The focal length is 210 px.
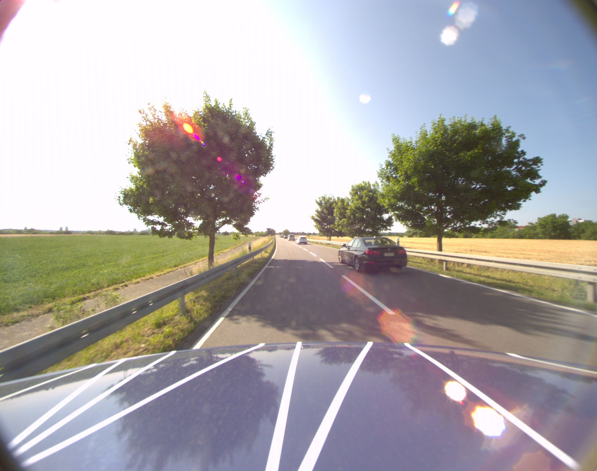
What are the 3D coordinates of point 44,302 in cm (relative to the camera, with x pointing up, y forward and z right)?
(-297, 955, -1161)

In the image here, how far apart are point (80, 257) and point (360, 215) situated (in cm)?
3180

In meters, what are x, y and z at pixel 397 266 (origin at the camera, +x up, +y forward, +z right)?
(-0.83, 6.13, 2.87)

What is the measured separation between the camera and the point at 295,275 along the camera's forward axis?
8.93 metres

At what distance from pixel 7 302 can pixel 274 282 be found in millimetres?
11730

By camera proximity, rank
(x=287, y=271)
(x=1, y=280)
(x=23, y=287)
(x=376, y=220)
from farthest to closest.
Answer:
(x=376, y=220)
(x=1, y=280)
(x=23, y=287)
(x=287, y=271)

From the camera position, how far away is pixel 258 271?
1014 cm

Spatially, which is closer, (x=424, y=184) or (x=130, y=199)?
(x=424, y=184)

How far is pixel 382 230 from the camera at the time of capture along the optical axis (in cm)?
2702

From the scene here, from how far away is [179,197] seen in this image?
343 inches

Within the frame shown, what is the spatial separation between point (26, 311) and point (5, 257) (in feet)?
86.8

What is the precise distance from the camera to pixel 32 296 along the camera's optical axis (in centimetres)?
979

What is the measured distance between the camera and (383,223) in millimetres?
25096

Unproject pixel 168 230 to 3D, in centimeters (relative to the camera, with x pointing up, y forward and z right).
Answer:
(43, 1209, -753)

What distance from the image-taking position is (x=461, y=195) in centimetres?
1047

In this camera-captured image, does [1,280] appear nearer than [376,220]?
Yes

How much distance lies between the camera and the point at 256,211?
48.6 ft

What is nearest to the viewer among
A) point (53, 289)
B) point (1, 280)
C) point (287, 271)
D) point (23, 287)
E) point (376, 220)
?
point (287, 271)

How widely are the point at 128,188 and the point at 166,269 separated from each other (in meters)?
7.94

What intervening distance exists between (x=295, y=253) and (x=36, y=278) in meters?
18.1

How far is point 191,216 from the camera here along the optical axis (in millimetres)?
10251

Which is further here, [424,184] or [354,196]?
[354,196]

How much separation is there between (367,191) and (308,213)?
15607 mm
